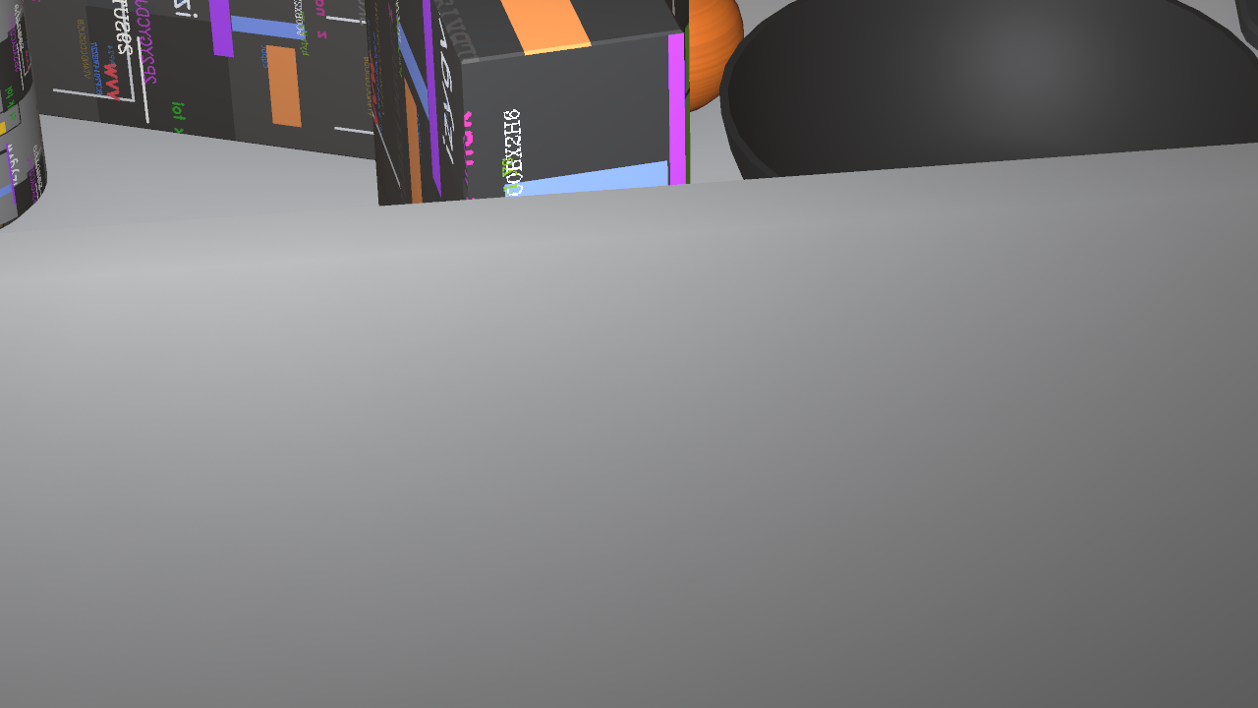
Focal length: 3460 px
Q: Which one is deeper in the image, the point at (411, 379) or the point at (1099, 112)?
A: The point at (1099, 112), I'd say.
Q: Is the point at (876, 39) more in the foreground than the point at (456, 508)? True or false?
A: False
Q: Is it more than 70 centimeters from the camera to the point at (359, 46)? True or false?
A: True
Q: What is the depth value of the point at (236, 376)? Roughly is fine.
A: Estimated at 79 centimeters.
